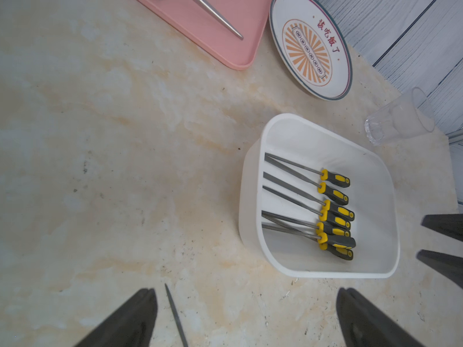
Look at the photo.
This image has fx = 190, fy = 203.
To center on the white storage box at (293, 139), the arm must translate right.
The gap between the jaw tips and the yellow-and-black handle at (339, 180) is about 0.278 metres.
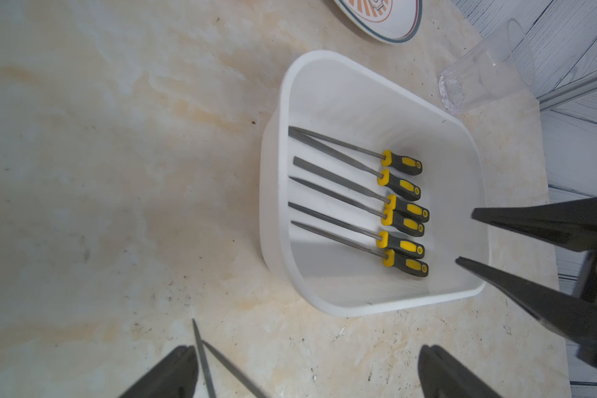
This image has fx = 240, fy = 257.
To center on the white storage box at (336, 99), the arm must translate right.
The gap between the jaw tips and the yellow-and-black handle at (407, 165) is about 0.234 metres.
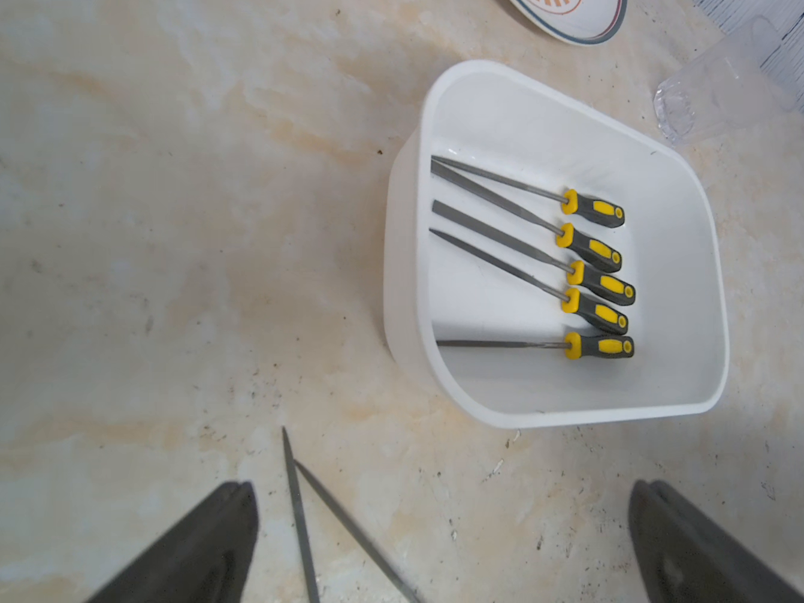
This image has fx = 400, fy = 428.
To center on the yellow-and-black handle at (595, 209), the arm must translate right.
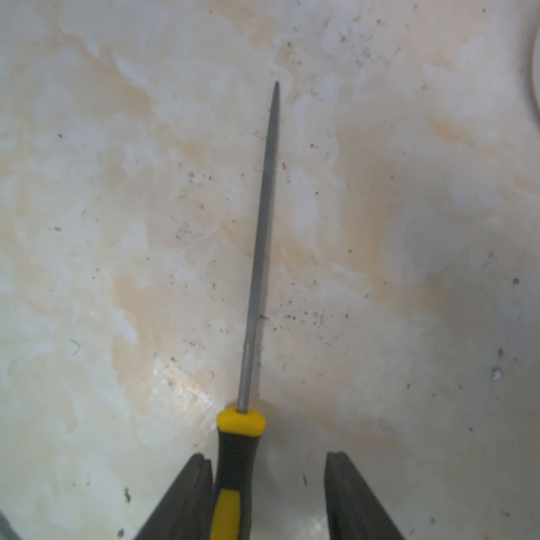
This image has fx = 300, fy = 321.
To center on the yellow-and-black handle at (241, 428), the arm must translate left.
